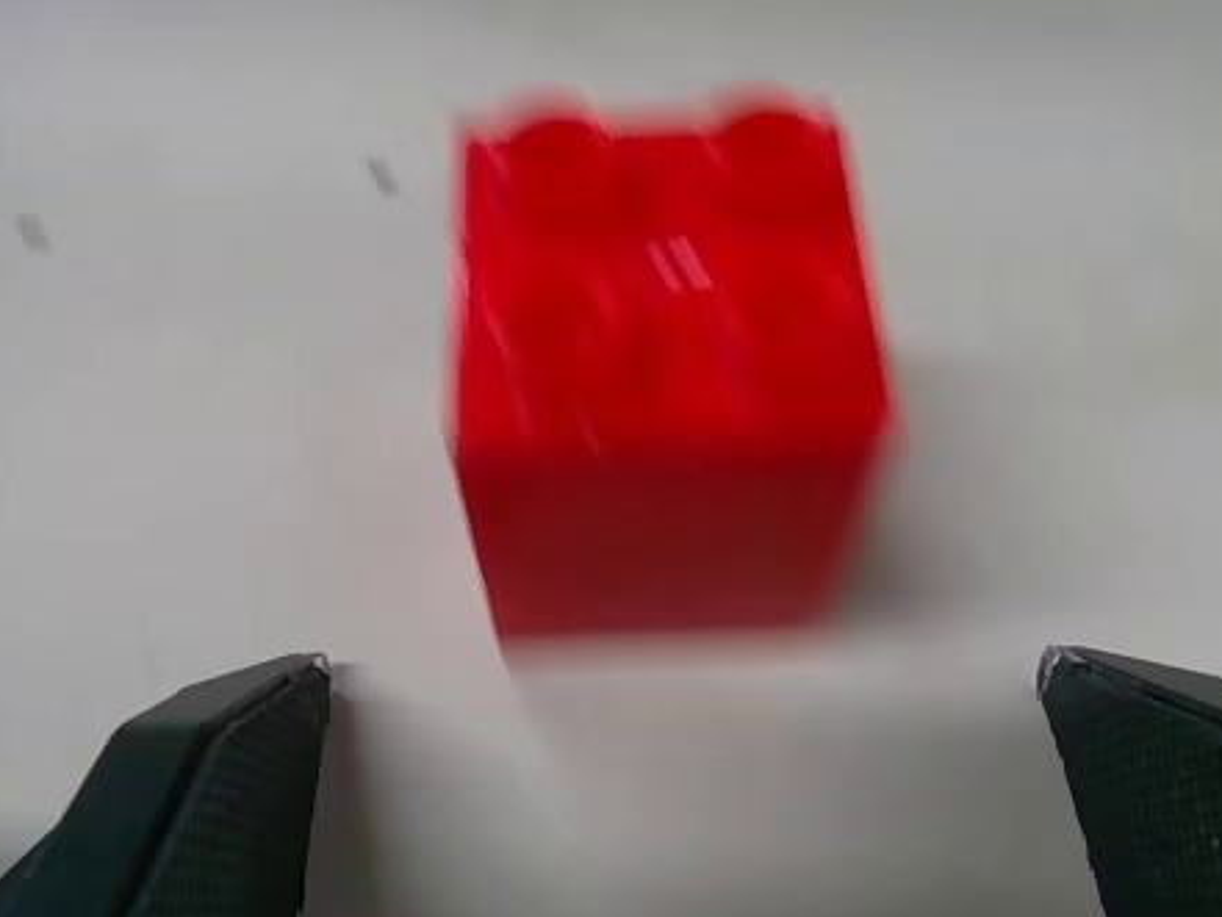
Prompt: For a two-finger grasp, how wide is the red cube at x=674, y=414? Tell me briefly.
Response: I'd say 3.0cm.

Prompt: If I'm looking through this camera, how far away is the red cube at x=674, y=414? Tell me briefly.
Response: 7.6cm.

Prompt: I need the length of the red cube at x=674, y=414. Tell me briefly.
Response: Maybe 4.2cm.

